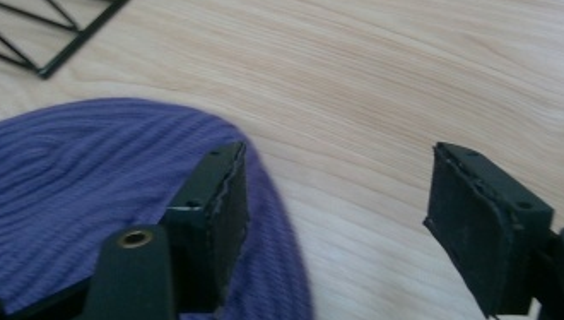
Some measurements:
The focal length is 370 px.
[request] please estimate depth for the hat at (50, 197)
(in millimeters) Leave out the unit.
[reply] 173
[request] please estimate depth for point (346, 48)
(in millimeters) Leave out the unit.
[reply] 199
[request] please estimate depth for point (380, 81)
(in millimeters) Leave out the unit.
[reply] 186
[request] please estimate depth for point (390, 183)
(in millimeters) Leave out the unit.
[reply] 160
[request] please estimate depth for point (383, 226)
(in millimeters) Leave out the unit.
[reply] 152
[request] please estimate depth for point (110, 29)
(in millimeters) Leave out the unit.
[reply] 226
